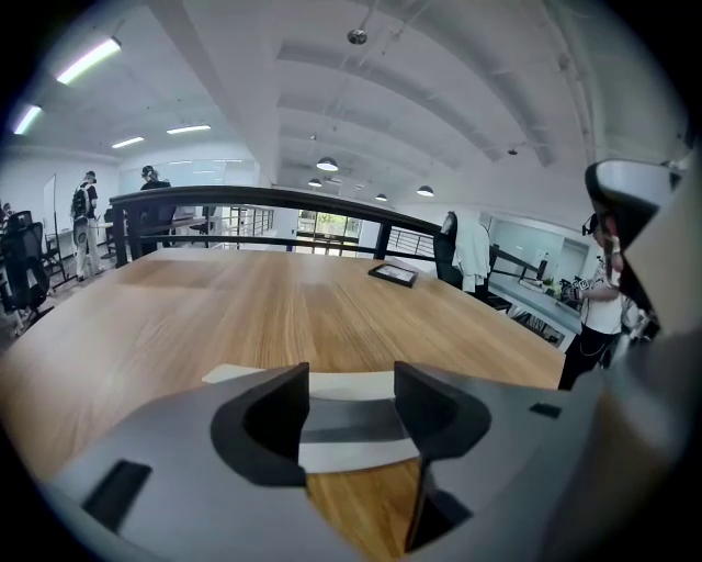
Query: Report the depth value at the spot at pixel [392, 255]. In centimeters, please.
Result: 100.2 centimeters
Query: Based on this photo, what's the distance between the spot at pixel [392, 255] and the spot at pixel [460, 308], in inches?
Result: 25.2 inches
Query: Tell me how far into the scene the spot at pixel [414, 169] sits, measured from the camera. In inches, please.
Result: 174.6 inches
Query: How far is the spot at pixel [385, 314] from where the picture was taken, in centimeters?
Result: 32.4 centimeters
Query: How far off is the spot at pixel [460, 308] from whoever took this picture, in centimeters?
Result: 41.2 centimeters
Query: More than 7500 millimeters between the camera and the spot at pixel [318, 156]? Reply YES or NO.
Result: NO
